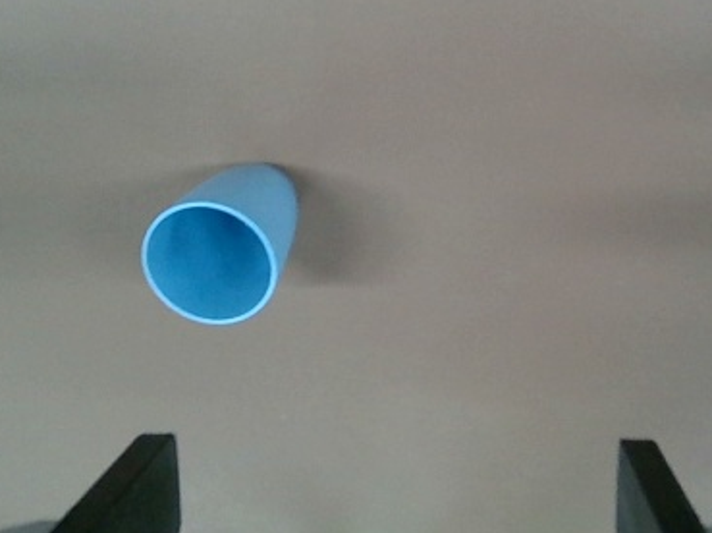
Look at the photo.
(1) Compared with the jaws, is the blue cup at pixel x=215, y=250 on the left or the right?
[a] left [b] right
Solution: [a] left
